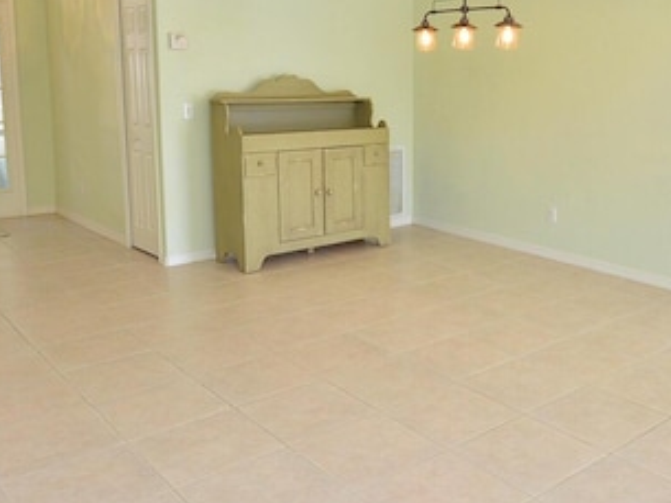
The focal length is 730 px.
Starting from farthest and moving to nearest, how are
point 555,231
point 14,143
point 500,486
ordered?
point 14,143 > point 555,231 > point 500,486

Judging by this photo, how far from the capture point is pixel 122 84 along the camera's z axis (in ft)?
19.2

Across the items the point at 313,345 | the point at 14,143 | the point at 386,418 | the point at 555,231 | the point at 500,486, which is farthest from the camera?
the point at 14,143

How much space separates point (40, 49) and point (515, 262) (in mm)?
4799

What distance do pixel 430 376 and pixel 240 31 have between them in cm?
321

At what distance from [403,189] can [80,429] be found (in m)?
3.99

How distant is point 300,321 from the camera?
4341mm

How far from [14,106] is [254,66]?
2757 millimetres

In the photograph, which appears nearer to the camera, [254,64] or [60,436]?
[60,436]

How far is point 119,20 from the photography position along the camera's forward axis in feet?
18.8

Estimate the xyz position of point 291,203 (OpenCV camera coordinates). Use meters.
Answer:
(-0.30, -0.37, 5.48)

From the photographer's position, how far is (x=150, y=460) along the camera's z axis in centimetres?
294

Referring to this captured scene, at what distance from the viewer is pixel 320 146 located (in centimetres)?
553

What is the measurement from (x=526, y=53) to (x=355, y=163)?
1.58 m

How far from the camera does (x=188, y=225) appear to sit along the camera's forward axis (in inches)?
222

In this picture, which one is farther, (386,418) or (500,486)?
(386,418)

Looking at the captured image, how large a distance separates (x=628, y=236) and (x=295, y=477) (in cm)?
311

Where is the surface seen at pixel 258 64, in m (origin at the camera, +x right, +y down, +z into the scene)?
(-0.57, -1.44, 5.65)

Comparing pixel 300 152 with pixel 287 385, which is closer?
pixel 287 385

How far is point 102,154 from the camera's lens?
21.0ft

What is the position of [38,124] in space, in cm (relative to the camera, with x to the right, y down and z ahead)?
(-271, -122, 734)

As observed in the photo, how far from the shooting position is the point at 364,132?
571cm

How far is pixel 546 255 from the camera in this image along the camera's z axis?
5.49 meters
